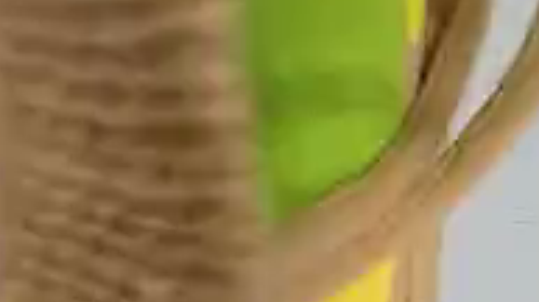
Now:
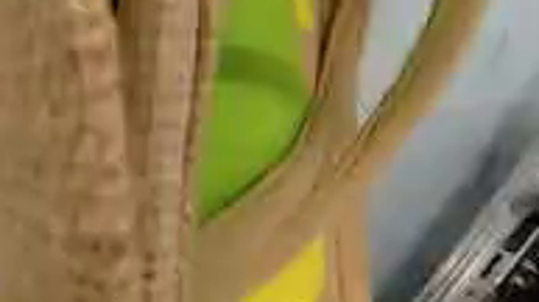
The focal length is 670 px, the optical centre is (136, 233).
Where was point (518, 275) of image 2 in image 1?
out of view
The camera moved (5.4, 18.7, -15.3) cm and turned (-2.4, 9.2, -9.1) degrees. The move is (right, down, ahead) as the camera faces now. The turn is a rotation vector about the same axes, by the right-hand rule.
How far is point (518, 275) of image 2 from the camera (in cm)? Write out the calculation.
In image 1: out of view, so can't triangulate
Depth ≈ 48.0 cm
